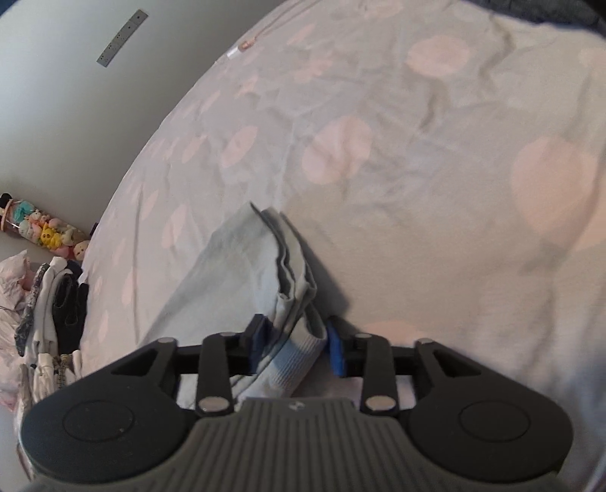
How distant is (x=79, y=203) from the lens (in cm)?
162.8

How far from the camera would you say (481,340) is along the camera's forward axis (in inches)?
4.26

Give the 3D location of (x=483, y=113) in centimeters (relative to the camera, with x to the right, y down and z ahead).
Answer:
(12.6, -9.7, 14.6)

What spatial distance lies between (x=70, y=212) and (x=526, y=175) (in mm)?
2438

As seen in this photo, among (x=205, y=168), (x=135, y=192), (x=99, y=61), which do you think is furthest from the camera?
(x=99, y=61)

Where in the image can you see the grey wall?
[68, 114]

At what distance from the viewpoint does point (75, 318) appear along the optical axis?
0.570 m

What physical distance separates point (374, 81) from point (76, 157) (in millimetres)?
2066

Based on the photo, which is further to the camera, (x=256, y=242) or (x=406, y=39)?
(x=406, y=39)

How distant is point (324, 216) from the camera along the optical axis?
0.659 feet

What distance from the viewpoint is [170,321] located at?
22.6 cm

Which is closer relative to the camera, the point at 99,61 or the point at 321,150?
the point at 321,150

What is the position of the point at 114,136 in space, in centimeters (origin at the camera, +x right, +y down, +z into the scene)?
(-123.0, -78.6, 146.3)

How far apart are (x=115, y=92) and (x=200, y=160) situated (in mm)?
1595

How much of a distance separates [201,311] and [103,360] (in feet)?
1.233

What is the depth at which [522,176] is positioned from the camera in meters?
0.118

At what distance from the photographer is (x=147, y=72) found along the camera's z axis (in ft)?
4.253

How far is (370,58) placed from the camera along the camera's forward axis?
24.6 cm
